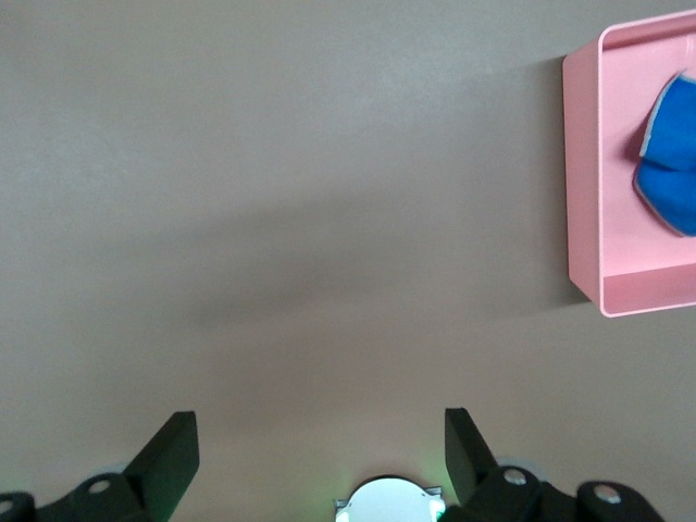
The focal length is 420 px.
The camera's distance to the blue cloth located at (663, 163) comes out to 50.2 centimeters.
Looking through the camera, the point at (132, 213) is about 58.7 centimeters away.
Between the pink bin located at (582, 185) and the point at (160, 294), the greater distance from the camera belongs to the point at (160, 294).
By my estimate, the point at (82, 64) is 53.3 centimeters from the camera.
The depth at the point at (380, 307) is 61.9 centimeters.
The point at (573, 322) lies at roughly 61.8 centimeters from the camera.
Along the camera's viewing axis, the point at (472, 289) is 60.8 centimeters out.
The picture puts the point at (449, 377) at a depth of 65.0 centimeters.
